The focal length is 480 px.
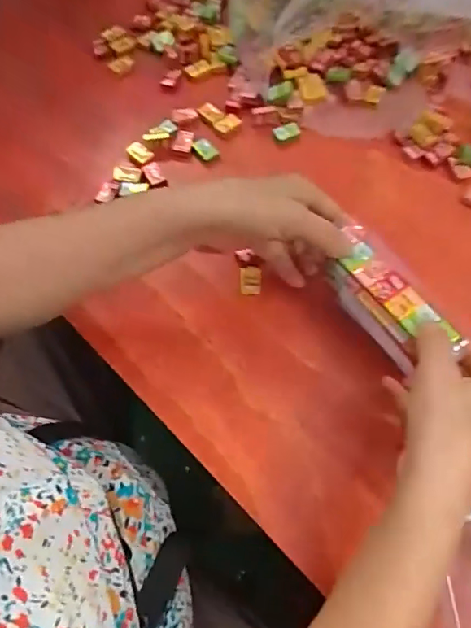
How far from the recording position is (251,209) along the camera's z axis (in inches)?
12.95

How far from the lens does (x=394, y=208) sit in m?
0.47

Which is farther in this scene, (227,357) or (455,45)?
(455,45)

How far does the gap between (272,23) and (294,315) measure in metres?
0.32

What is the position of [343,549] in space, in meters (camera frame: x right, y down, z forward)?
(0.074, 0.161, 0.320)

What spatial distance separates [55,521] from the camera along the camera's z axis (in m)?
0.27

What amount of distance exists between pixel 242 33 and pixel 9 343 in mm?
403

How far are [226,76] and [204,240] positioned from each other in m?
0.26

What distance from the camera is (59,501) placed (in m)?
0.28

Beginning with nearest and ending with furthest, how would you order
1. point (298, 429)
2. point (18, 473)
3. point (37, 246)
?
1. point (18, 473)
2. point (37, 246)
3. point (298, 429)

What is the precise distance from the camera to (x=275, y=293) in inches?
16.29

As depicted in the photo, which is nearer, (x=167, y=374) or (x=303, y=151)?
(x=167, y=374)

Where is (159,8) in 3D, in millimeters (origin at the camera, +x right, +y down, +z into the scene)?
(-85, -345, 565)

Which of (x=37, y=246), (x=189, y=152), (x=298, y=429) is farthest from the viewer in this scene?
(x=189, y=152)

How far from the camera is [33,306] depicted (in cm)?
33.9

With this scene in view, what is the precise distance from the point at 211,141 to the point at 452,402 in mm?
344

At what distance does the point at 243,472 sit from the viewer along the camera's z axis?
350 mm

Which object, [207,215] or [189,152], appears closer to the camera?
[207,215]

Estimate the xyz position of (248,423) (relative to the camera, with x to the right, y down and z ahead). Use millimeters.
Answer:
(10, 85, 368)

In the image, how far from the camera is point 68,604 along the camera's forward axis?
0.807ft

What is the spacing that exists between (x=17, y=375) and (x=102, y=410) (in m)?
0.09

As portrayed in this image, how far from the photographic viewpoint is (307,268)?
0.40 metres

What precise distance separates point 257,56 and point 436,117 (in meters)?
0.20
